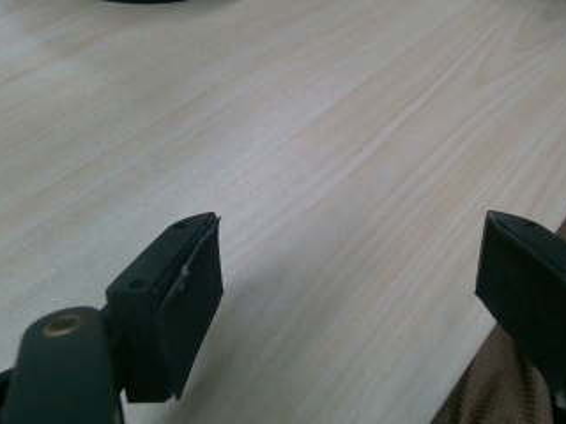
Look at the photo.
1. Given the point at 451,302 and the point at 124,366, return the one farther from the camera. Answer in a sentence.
The point at 451,302, it's more distant.
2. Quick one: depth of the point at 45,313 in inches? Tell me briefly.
About 4.8 inches from the camera.
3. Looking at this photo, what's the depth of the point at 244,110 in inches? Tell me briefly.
Somewhere near 6.2 inches.
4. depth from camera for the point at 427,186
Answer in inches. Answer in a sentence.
It's roughly 6.2 inches from the lens.
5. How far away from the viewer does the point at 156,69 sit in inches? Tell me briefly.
6.3 inches or so.
